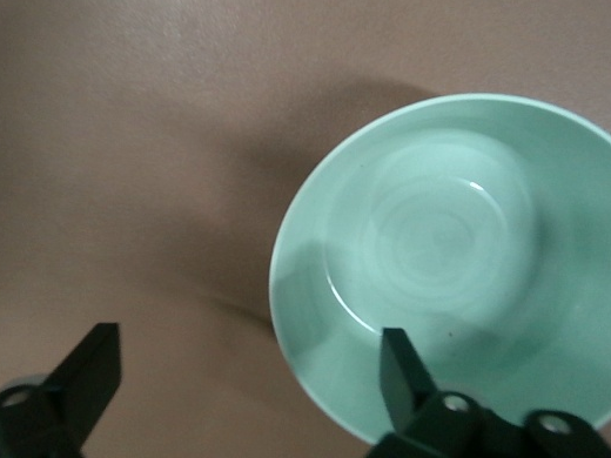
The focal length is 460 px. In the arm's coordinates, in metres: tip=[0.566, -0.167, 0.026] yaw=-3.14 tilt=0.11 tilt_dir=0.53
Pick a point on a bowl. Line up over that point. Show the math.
Bowl: pixel (478, 223)
Where the gripper would land: (261, 319)
Error right in the image ≈ 0.086 m
Error up in the image ≈ 0.043 m
Image right, in the arm's axes = (cos(yaw), sin(yaw)) = (cos(-3.14), sin(-3.14)) = (-1.000, -0.002)
Image up, in the arm's axes = (-sin(yaw), cos(yaw)) = (0.002, -1.000)
Move = error right × image right + error up × image up = 0.086 × (-1.000, -0.002) + 0.043 × (0.002, -1.000) = (-0.086, -0.043) m
New position = tip + move = (0.566, -0.167) + (-0.086, -0.043) = (0.480, -0.210) m
Length of the move = √((-0.086)² + (-0.043)²) = 0.096 m
Lined up before the move (within 0.02 m)? 0.096 ≥ 0.02, so no
